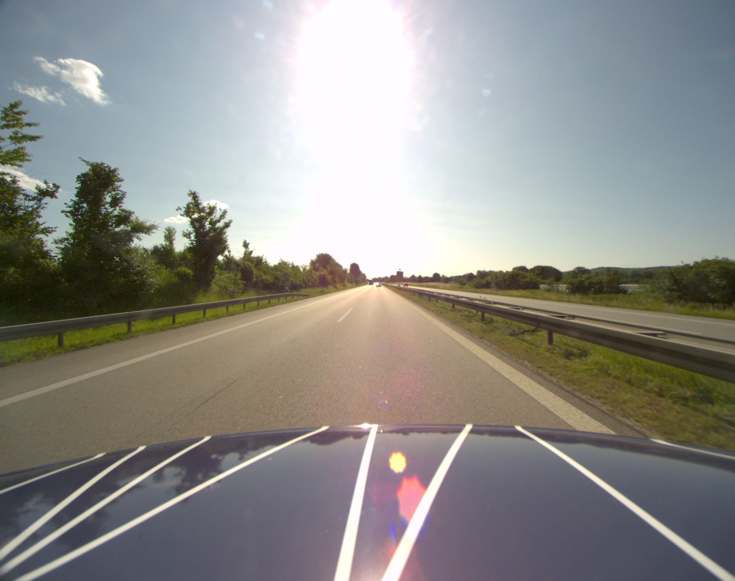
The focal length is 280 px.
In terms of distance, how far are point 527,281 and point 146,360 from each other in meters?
52.9

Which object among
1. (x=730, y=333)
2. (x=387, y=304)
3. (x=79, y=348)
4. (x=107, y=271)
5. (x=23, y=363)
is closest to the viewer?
(x=23, y=363)

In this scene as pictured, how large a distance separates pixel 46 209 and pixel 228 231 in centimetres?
940

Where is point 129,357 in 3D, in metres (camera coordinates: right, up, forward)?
(-5.89, -1.66, 7.11)

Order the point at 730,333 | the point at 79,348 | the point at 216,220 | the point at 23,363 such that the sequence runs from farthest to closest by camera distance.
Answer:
the point at 216,220 > the point at 730,333 > the point at 79,348 > the point at 23,363

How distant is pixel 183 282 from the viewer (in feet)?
70.9

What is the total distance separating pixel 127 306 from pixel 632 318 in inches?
960

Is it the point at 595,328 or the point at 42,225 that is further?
the point at 42,225

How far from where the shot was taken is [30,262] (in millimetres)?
10291

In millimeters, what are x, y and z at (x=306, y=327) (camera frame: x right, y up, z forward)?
(-2346, -1416, 10801)

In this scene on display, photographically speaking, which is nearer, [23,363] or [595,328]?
[23,363]

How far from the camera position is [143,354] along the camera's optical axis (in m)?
7.32

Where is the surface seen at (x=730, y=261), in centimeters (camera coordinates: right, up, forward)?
(2696, 216, 1985)

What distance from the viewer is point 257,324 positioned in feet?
39.6

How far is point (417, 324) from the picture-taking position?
1063 cm

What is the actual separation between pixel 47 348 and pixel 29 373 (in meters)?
2.01

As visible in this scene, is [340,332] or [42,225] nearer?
[340,332]

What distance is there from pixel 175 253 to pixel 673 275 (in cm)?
4233

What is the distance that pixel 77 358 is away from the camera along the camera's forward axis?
7.19m

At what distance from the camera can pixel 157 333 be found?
10233 mm

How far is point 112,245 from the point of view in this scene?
1342 centimetres

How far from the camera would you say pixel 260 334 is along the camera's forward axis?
378 inches

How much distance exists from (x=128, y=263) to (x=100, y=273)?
3.54 feet
